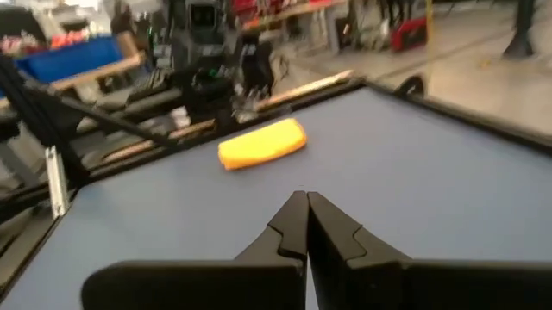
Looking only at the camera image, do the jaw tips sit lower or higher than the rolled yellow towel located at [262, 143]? lower
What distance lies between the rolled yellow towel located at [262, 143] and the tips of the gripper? 450 millimeters
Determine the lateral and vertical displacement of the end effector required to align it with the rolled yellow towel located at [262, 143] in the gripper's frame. 40 millimeters left, 115 millimeters down
